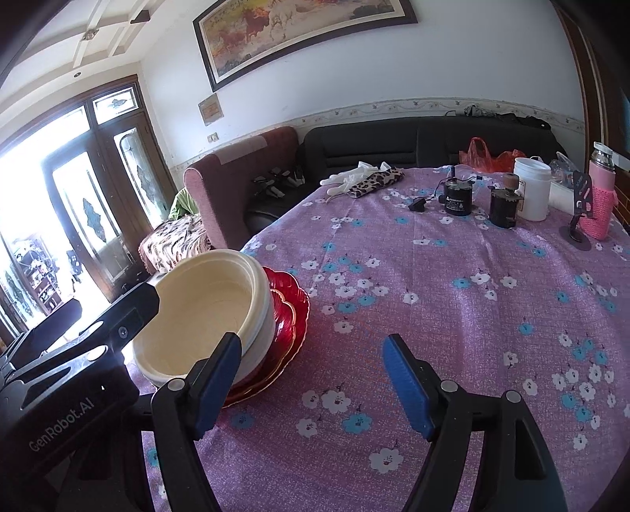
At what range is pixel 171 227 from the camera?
2.122m

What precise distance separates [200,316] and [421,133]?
1.480m

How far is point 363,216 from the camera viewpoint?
1.504 feet

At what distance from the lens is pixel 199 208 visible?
1.300 metres

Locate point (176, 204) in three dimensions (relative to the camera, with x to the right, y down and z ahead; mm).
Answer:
(-1490, -748, 2310)

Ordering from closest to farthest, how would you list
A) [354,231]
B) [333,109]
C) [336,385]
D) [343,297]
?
[336,385], [343,297], [354,231], [333,109]

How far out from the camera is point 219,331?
221 mm

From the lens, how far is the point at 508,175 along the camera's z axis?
0.921 feet

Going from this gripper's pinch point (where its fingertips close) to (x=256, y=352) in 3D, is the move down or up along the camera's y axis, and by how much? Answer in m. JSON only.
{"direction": "down", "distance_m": 0.026}

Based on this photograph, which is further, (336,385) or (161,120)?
(161,120)

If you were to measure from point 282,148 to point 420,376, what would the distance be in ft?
5.924

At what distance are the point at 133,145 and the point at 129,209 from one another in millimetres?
868

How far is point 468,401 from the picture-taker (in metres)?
0.060

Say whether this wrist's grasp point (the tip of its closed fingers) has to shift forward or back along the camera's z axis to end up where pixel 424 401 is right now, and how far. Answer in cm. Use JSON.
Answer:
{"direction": "back", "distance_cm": 6.3}

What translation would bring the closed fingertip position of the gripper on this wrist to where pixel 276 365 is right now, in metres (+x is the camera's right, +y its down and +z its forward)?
(-0.033, 0.048, 0.077)

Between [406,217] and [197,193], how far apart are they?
120.6 cm

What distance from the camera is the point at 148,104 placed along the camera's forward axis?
6.808ft

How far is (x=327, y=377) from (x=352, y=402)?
3.7cm

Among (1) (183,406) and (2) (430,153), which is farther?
(2) (430,153)

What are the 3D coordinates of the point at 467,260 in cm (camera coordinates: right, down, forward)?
(21.2, -1.5, 28.0)

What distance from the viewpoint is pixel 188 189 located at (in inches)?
48.78

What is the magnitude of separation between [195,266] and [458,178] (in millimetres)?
456

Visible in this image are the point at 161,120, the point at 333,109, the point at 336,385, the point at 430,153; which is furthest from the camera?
the point at 161,120

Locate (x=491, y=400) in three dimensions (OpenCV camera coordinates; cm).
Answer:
(6.6, 4.7, 6.1)

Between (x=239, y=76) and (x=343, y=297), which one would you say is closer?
(x=343, y=297)

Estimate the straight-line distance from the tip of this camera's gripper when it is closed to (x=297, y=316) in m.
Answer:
0.116

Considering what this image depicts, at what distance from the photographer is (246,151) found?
4.390 ft
